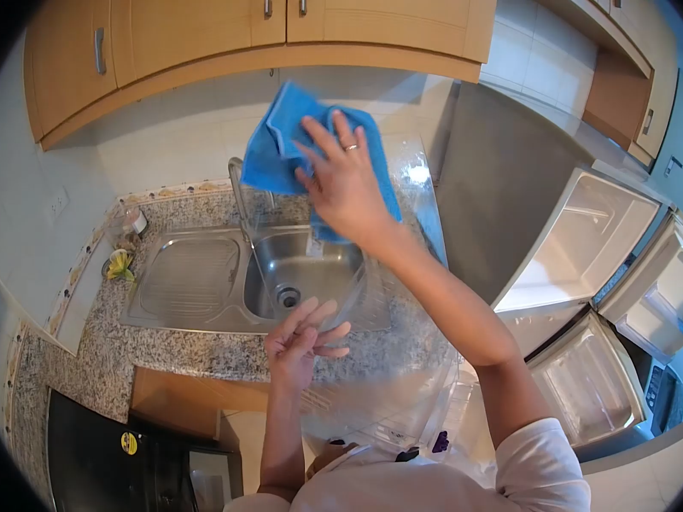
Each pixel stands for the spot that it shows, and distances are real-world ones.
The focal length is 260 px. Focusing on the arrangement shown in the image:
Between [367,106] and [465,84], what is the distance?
313 millimetres

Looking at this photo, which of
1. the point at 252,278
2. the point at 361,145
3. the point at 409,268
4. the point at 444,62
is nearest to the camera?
the point at 409,268

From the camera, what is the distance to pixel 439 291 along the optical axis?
0.258 metres

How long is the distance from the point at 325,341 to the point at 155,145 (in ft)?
2.851

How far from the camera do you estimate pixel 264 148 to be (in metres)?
0.264

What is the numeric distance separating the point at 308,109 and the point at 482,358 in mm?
369

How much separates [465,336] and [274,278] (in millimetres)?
746

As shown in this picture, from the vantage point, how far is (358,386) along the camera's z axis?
1.793 ft

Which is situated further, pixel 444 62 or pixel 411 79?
pixel 411 79

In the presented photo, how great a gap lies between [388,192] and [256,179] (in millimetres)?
158

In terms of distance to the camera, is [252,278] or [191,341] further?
[252,278]

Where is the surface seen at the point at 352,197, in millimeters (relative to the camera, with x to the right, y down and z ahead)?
(11, -60, 261)

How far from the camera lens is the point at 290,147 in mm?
243

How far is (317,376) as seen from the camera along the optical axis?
56.2 cm

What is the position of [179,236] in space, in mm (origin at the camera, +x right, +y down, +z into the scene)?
(-624, -71, 865)

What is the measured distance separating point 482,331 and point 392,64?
47.8 cm

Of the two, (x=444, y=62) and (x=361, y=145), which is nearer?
(x=361, y=145)

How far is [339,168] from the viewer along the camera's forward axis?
0.256 meters

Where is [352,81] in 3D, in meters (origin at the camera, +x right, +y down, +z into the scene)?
(0.026, -0.519, 0.653)

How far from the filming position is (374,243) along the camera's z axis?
268mm

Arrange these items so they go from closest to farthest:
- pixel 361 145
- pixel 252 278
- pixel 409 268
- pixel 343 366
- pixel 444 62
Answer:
pixel 409 268 < pixel 361 145 < pixel 444 62 < pixel 343 366 < pixel 252 278

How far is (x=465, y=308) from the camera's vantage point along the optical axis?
0.825 feet

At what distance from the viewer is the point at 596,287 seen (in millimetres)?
573
